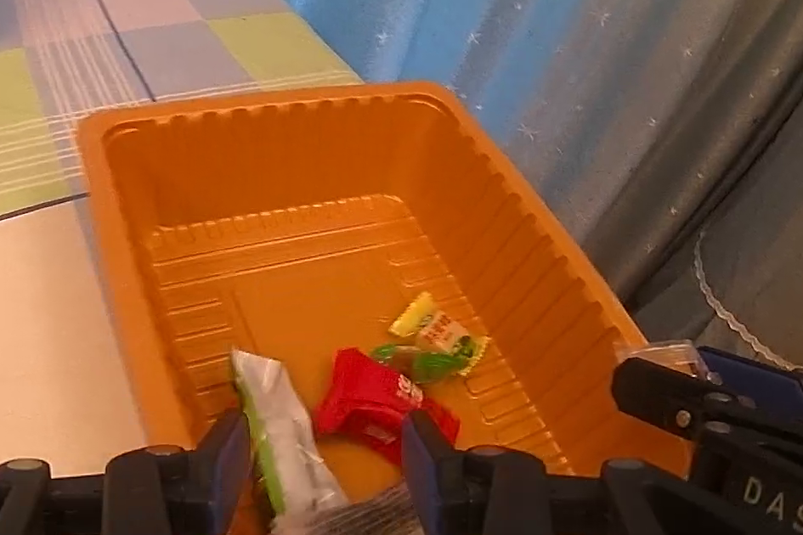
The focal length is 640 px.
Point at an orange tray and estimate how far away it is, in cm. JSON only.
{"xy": [272, 224], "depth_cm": 35.9}
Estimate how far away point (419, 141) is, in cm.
37.7
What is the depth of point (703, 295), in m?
1.068
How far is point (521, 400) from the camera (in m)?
0.318
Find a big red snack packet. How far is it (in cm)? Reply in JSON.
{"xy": [367, 404], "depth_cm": 26.6}
